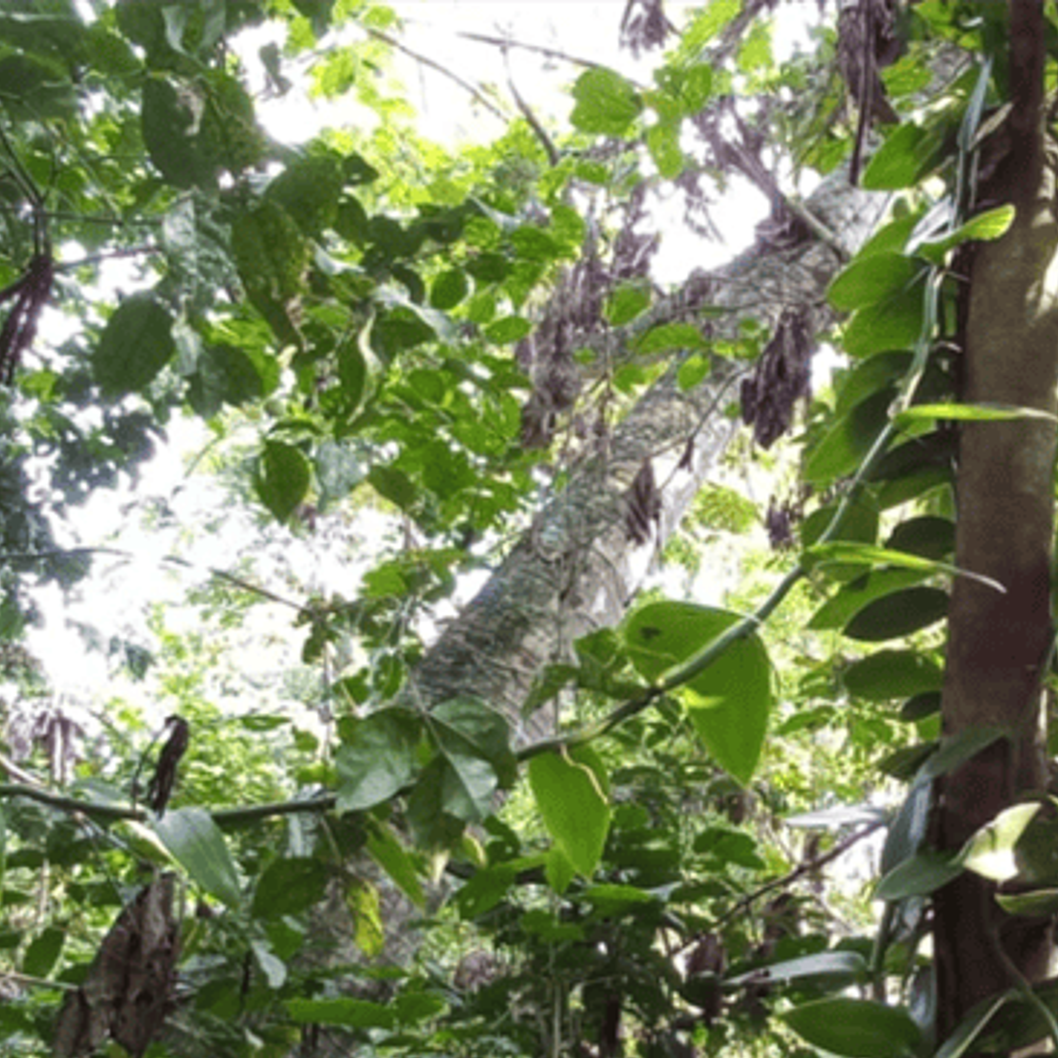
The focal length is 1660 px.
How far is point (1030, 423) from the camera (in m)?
1.642
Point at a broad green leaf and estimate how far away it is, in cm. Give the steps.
Location: (715, 686)
Edges: (654, 602), (761, 755)
Apparent span = sqrt((761 - 654)^2 + (755 - 602)^2) = 187 px
Real span: about 18.9 cm
Depth = focal length * real span / apparent span = 1660 * 18.9 / 187 = 167.8 cm
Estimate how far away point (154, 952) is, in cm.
196.5
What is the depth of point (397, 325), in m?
2.339
